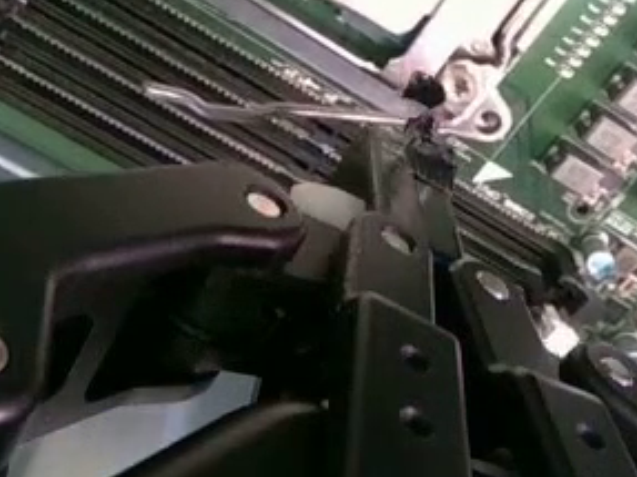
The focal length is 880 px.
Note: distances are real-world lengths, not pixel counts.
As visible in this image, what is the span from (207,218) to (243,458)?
0.032 m

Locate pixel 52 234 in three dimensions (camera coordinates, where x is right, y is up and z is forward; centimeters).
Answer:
(-2.7, 0.0, 8.8)

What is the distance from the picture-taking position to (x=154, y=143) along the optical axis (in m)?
0.197

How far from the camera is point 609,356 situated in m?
0.123

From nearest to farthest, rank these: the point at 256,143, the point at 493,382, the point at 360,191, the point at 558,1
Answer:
the point at 493,382, the point at 360,191, the point at 558,1, the point at 256,143

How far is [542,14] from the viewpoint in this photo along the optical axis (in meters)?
0.174

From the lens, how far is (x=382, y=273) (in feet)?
0.364

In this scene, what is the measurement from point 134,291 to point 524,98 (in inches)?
4.68

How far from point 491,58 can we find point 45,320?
0.419 feet

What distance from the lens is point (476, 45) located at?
0.591 ft

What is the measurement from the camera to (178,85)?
0.190 m

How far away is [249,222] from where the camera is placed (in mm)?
107

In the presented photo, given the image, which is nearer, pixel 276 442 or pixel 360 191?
pixel 276 442

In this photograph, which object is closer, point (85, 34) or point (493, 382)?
point (493, 382)

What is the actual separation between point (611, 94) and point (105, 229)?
0.127m

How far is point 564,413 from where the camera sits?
0.096 metres

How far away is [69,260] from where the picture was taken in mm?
86

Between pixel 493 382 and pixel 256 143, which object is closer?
pixel 493 382

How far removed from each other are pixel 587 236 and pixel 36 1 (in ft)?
0.436

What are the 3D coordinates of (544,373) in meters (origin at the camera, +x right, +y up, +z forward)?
(0.028, -0.017, 0.110)

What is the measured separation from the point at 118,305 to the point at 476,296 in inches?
1.96

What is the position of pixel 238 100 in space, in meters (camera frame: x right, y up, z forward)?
(-0.017, 0.030, 0.192)

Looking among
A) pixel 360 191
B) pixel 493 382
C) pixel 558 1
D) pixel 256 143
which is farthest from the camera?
pixel 256 143
